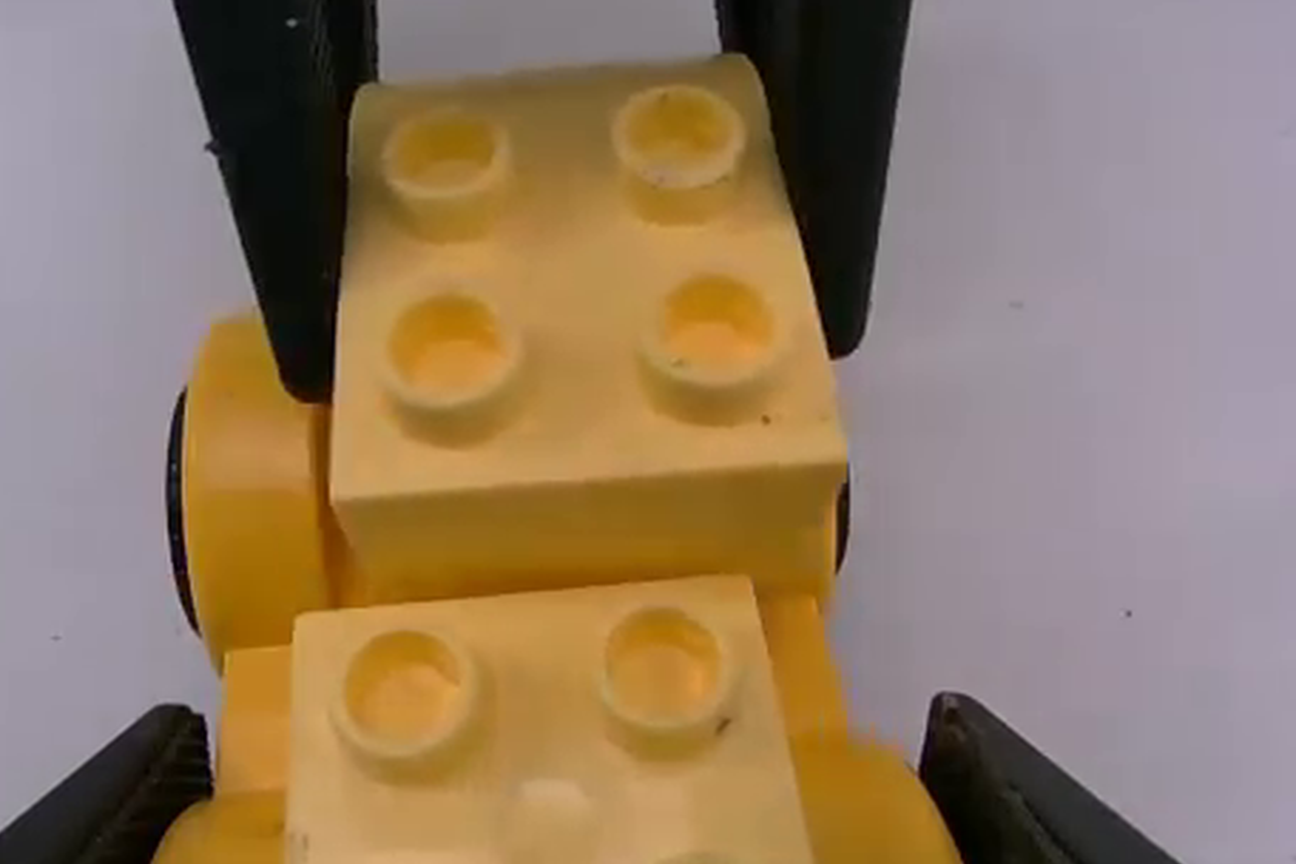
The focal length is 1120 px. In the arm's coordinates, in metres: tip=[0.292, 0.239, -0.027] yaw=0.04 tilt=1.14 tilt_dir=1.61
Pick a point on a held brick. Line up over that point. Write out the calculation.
Held brick: at (586, 319)
Spot straight below the gripper: (562, 768)
Gap right in the image ~ 0.002 m
Gap up in the image ~ 0.019 m
Image right, in the arm's axes = (cos(yaw), sin(yaw)) = (cos(0.04), sin(0.04)) = (0.999, 0.040)
Image up, in the arm's axes = (-sin(yaw), cos(yaw)) = (-0.040, 0.999)
Move = gap right * image right + gap up * image up = 0.002 * (0.999, 0.040) + 0.019 * (-0.040, 0.999) = (0.001, 0.019) m
New position = tip + move = (0.292, 0.239) + (0.001, 0.019) = (0.293, 0.258) m
Distance to move = sqrt(0.001**2 + 0.019**2) = 0.019 m
Lined up already (within 0.02 m)? 0.019 < 0.02, so yes
